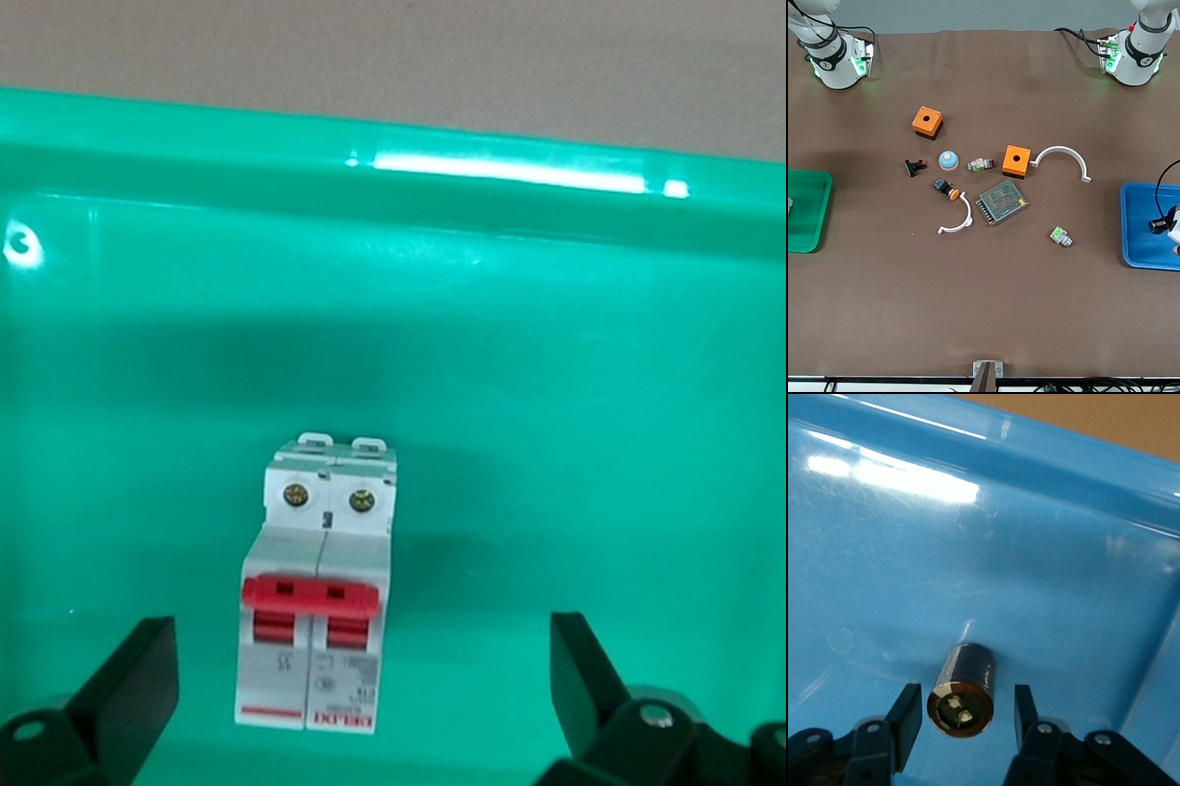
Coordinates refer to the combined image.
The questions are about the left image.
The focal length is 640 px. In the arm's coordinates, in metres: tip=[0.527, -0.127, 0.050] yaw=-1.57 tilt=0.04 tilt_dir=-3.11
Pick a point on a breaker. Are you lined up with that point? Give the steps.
Breaker: at (313, 610)
Spot straight below the gripper: (362, 626)
Error right in the image ≈ -0.010 m
Error up in the image ≈ 0.013 m
Image right, in the arm's axes = (cos(yaw), sin(yaw)) = (cos(-1.57), sin(-1.57)) = (0.001, -1.000)
Image up, in the arm's axes = (-sin(yaw), cos(yaw)) = (1.000, 0.001)
Move = error right × image right + error up × image up = -0.010 × (0.001, -1.000) + 0.013 × (1.000, 0.001) = (0.013, 0.010) m
Goal = tip + move = (0.527, -0.127) + (0.013, 0.010) = (0.540, -0.117) m
Length of the move = √(0.013² + 0.010²) = 0.016 m
Lined up (within 0.02 m)? 0.016 < 0.02, so yes
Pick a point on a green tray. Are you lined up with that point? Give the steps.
Green tray: at (367, 130)
Spot straight below the gripper: (362, 626)
Error right in the image ≈ 0.003 m
Error up in the image ≈ 0.127 m
Image right, in the arm's axes = (cos(yaw), sin(yaw)) = (cos(-1.57), sin(-1.57)) = (0.001, -1.000)
Image up, in the arm's axes = (-sin(yaw), cos(yaw)) = (1.000, 0.001)
Move = error right × image right + error up × image up = 0.003 × (0.001, -1.000) + 0.127 × (1.000, 0.001) = (0.127, -0.003) m
Goal = tip + move = (0.527, -0.127) + (0.127, -0.003) = (0.654, -0.130) m
Length of the move = √(0.127² + (-0.003)²) = 0.127 m
Lined up (within 0.02 m)? 0.127 ≥ 0.02, so no
